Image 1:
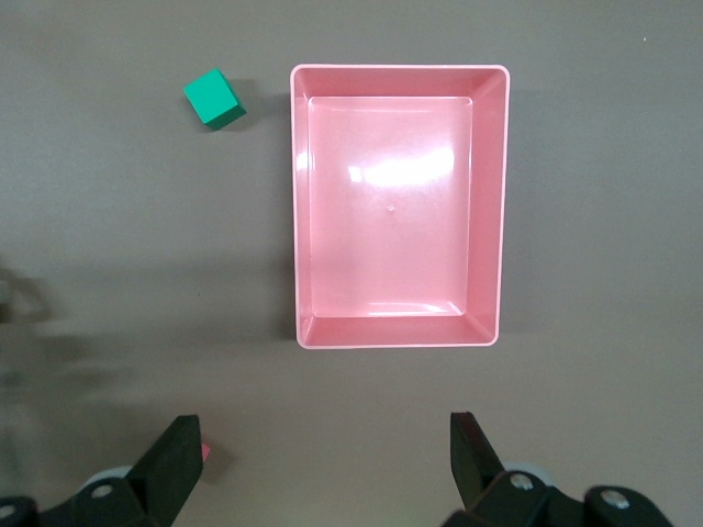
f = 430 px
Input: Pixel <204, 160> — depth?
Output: Approximately 56.1cm.
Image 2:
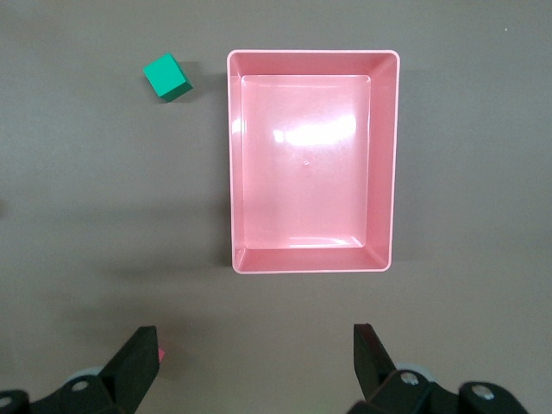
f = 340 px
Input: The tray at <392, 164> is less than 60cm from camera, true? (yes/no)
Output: Yes.
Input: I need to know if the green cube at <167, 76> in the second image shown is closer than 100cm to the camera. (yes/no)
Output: Yes.
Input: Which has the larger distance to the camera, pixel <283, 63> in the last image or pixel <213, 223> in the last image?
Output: Pixel <213, 223> in the last image.
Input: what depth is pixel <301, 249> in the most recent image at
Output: Approximately 58.9cm.
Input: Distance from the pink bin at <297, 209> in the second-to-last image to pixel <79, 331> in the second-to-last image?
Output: Approximately 37.2cm.
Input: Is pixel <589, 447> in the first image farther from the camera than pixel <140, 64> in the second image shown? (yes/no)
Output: Yes.
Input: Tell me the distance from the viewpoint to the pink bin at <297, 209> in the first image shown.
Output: Approximately 48.6cm.
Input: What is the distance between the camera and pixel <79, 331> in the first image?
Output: Approximately 59.2cm.
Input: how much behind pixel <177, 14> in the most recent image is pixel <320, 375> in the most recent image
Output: Approximately 10.5cm.
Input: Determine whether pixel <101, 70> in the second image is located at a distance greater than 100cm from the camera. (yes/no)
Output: No.
